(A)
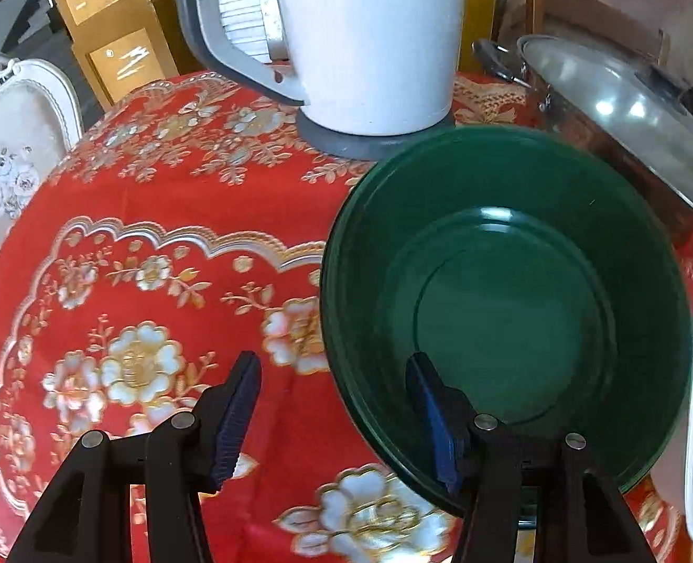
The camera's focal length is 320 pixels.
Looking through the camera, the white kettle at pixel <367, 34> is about 15.4 cm away.
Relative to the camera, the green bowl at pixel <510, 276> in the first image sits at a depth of 15.9 cm.
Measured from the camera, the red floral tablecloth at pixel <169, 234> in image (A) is 20.7 cm away.
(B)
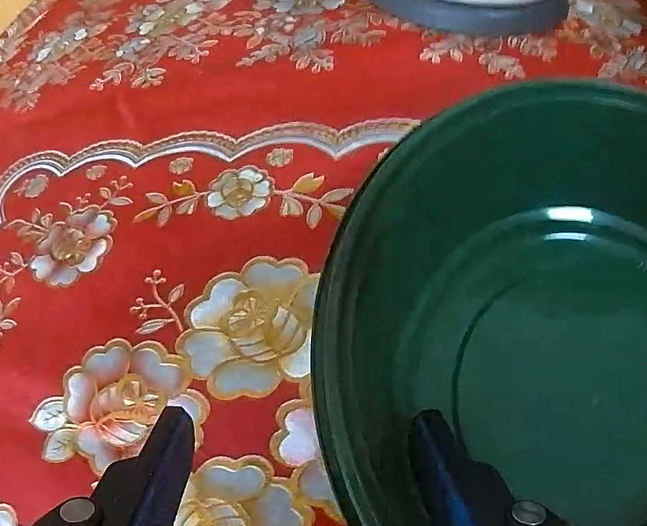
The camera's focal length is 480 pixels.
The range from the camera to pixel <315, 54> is 25.2 cm.
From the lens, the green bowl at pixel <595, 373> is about 14.0 cm away.
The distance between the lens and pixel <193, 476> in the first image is 6.0 cm.
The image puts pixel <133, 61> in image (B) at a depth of 27.9 cm.
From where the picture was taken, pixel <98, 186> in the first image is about 25.3 cm away.
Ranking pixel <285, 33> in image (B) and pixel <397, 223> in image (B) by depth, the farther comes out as pixel <285, 33> in image (B).
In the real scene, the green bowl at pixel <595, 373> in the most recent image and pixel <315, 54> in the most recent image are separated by 21.1 cm, point to point.
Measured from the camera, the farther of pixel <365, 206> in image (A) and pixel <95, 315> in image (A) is pixel <95, 315> in image (A).
